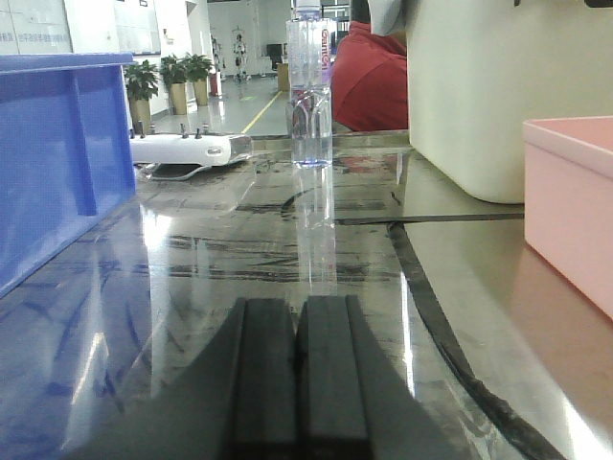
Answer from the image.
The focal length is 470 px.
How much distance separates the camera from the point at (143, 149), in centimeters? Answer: 64.9 centimeters, roughly.
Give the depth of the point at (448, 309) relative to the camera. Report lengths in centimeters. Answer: That's 31.1 centimeters.
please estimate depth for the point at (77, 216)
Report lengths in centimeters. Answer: That's 44.7 centimeters.
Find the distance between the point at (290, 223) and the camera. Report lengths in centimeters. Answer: The point at (290, 223) sits about 47.6 centimeters away.
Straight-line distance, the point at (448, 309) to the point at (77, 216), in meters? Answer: Roughly 0.340 meters in a straight line.
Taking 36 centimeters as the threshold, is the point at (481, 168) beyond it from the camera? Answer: Yes
